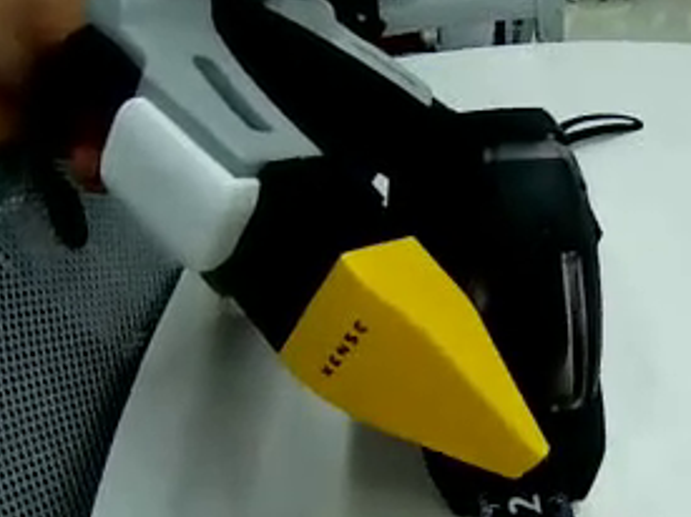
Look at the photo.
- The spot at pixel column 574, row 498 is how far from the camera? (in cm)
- Depth: 11.1 cm.
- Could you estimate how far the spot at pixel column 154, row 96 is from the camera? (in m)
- Depth: 0.091 m.
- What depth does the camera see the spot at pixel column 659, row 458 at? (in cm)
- Around 12.3 cm.
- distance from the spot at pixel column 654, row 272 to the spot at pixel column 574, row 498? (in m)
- My estimate is 0.111 m.
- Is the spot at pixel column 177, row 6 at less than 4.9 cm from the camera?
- no
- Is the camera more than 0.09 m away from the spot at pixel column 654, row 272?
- yes
